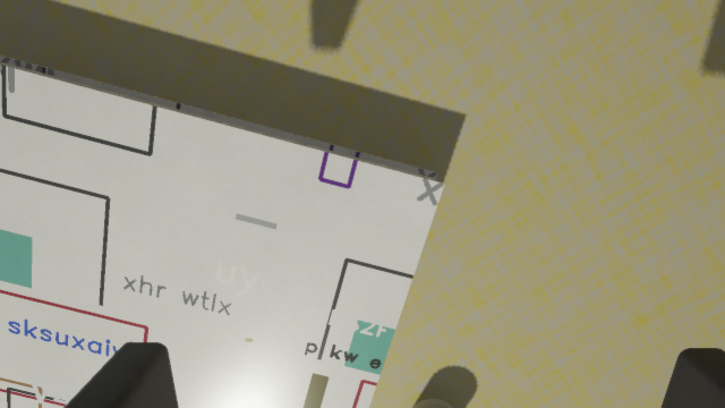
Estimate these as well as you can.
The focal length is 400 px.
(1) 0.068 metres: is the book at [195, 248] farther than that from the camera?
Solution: Yes
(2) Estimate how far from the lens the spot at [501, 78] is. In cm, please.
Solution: Maybe 12.3 centimetres.
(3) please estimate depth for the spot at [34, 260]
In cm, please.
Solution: Its depth is about 13.2 centimetres.
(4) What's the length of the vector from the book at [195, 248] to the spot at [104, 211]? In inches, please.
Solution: About 1.2 inches, straight-line.
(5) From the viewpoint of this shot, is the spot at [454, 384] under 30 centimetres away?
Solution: Yes
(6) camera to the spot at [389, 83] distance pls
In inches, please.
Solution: That's 4.9 inches.
